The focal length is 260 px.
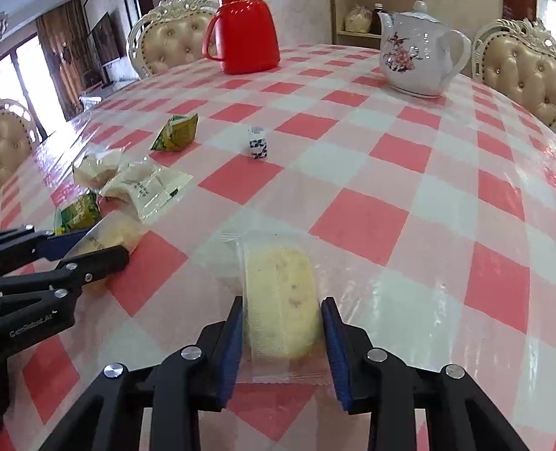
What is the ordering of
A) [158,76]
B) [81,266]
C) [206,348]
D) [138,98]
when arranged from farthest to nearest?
[158,76]
[138,98]
[81,266]
[206,348]

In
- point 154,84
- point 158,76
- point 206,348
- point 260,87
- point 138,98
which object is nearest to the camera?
point 206,348

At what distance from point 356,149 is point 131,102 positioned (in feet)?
1.760

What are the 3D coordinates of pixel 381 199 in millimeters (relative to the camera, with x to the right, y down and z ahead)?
(78, -20, 187)

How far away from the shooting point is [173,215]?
198mm

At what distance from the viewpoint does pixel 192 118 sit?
26.5cm

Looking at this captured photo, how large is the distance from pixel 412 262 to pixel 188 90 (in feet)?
1.651

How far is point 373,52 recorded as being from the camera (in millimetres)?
626

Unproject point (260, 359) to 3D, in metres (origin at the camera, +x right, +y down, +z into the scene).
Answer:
(-0.008, 0.061, 0.108)

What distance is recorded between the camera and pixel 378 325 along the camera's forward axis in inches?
4.82

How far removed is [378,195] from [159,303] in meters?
0.172

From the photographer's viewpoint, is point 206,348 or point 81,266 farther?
point 81,266

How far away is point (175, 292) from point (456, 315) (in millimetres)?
168

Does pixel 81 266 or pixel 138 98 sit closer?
pixel 81 266

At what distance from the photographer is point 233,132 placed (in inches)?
11.27

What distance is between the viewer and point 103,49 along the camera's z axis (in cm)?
250.5

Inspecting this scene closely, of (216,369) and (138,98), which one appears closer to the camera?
(216,369)

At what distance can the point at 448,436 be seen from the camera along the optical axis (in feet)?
0.126

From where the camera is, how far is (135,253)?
17.3 centimetres

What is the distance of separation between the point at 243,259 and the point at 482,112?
465mm

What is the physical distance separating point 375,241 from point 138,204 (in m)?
0.181

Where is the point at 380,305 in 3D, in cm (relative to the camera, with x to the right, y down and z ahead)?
(5.5, 4.3, 13.0)

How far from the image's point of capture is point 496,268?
132mm
